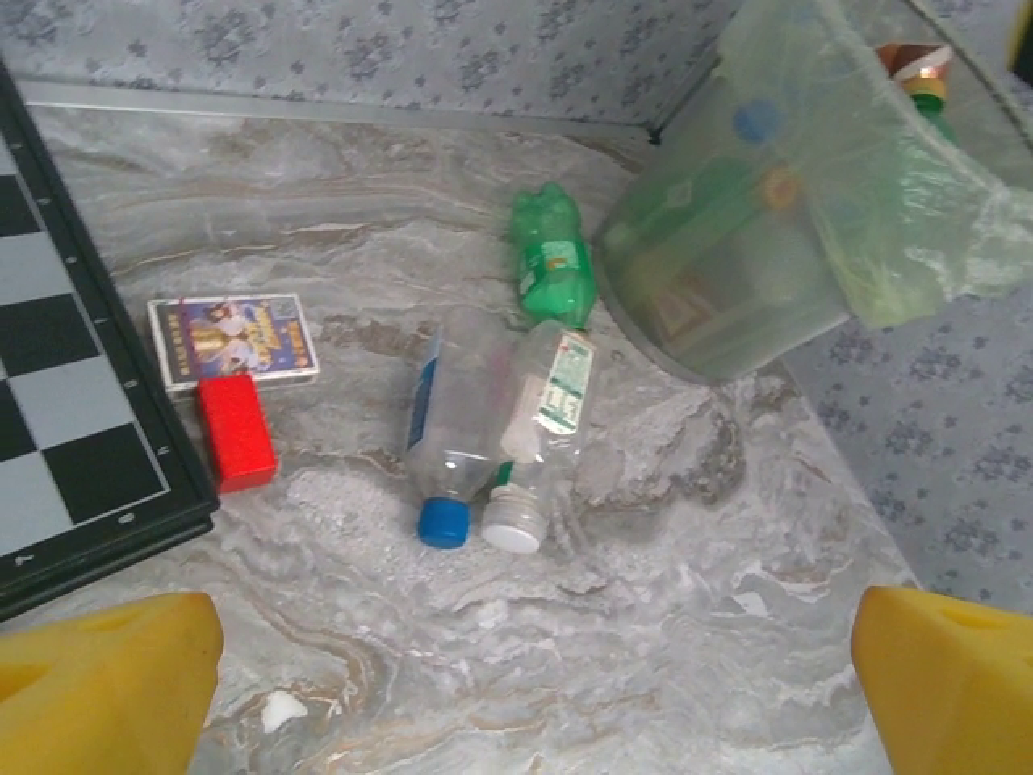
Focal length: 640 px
Q: Please provide the camera-relative position of the green bottle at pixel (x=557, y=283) as an (x, y, z) triple in centimetres, using the convention x right, y down, z forward.
A: 2.6, -8.3, 49.9
